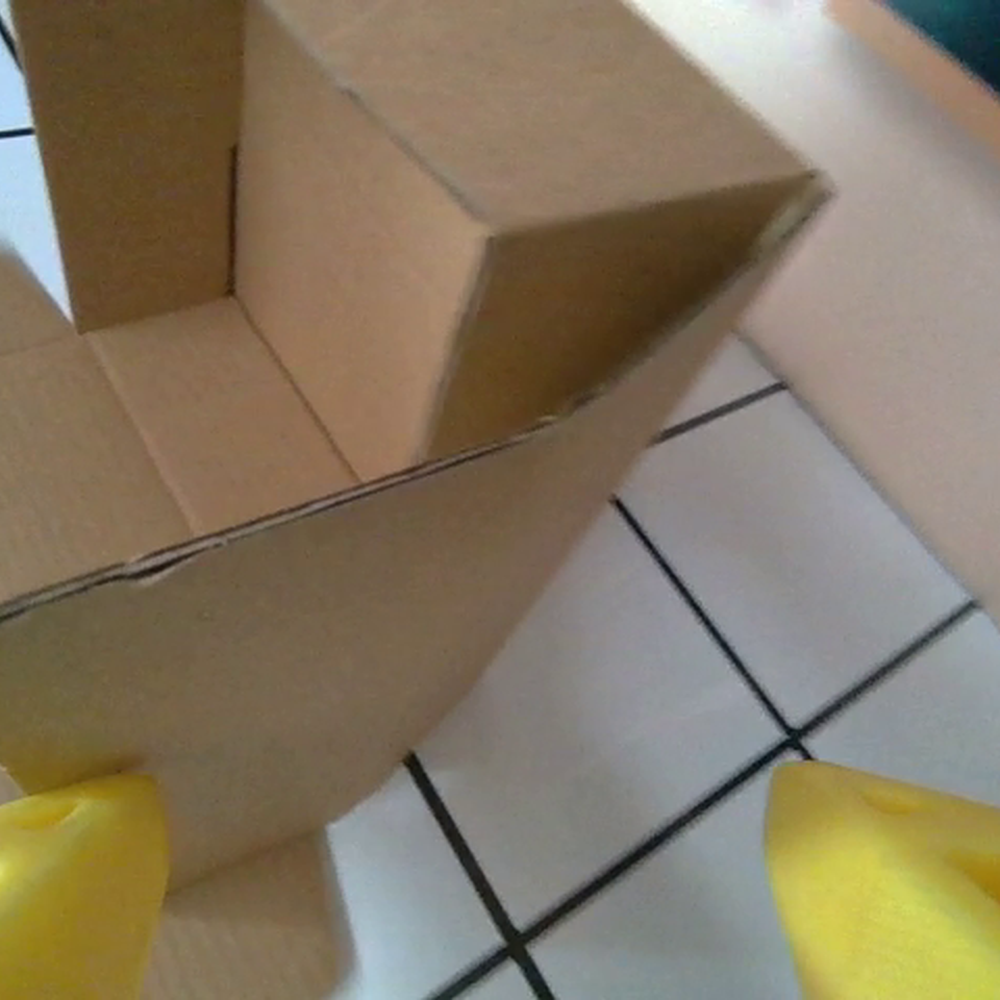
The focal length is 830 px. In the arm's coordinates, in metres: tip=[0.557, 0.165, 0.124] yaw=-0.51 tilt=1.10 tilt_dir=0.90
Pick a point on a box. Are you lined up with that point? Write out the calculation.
Box: pixel (186, 490)
Going straight down, the gripper lands at: (317, 940)
Error right in the picture ≈ -0.045 m
Error up in the picture ≈ 0.110 m
Picture right, in the arm's axes = (cos(yaw), sin(yaw)) = (cos(-0.51), sin(-0.51)) = (0.873, -0.488)
Picture up, in the arm's axes = (-sin(yaw), cos(yaw)) = (0.488, 0.873)
Move = error right × picture right + error up × picture up = -0.045 × (0.873, -0.488) + 0.110 × (0.488, 0.873) = (0.014, 0.118) m
Goal = tip + move = (0.557, 0.165) + (0.014, 0.118) = (0.571, 0.283) m
Distance to move = √(0.014² + 0.118²) = 0.119 m
Lined up (within 0.02 m)? 0.119 ≥ 0.02, so no
